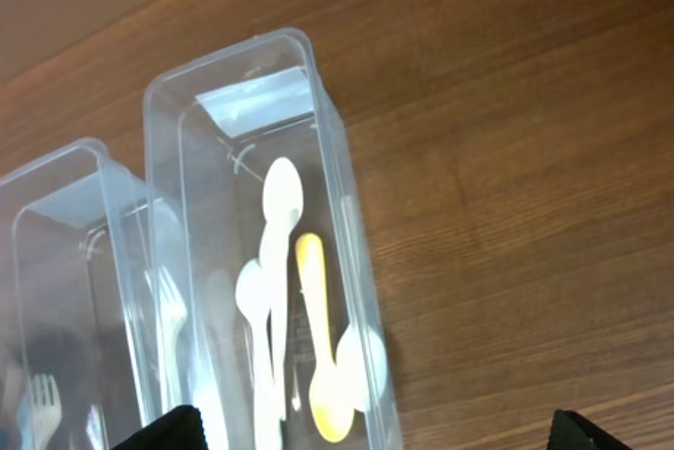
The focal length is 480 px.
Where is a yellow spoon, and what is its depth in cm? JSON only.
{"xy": [331, 409], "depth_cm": 34.8}
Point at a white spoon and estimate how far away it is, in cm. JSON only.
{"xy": [251, 282], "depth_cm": 39.3}
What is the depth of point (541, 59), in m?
0.381
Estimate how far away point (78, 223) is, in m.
0.433
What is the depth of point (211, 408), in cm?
34.8
